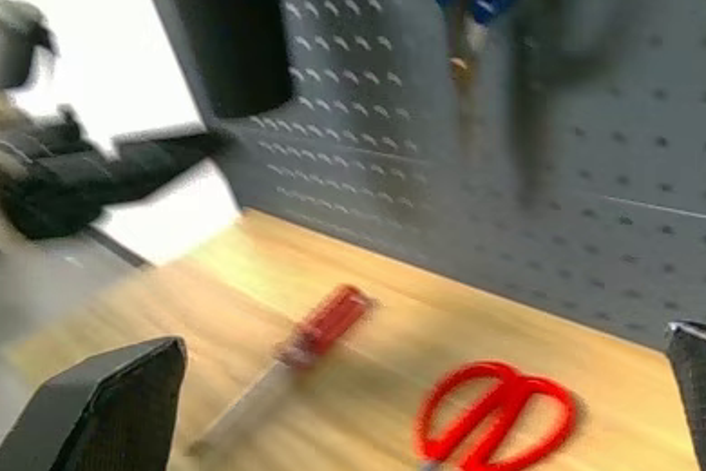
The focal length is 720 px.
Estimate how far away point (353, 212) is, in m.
0.608
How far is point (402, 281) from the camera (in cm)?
57.0
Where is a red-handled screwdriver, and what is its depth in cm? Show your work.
Pixel: (346, 307)
Edge pixels: (198, 452), (359, 291)
Apparent span = sqrt((359 - 198)^2 + (452 - 291)^2) = 228 px
True span: about 16.8 cm
Distance from the camera = focal length * true span / apparent span = 720 * 16.8 / 228 = 53.1 cm
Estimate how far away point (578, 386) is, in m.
0.416
